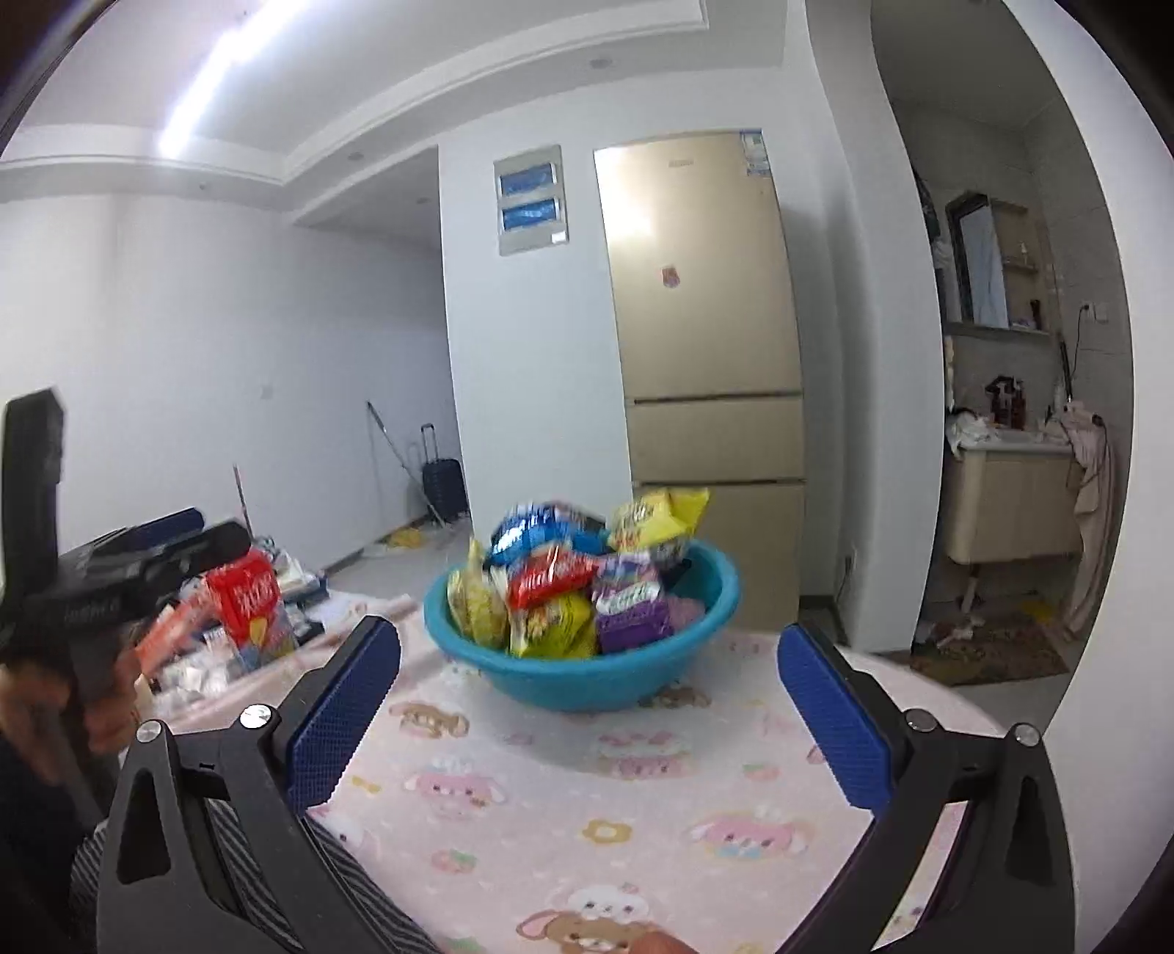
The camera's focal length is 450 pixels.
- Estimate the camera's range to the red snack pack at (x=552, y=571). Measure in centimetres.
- 41.2 centimetres.
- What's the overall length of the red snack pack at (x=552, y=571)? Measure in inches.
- 3.3 inches.
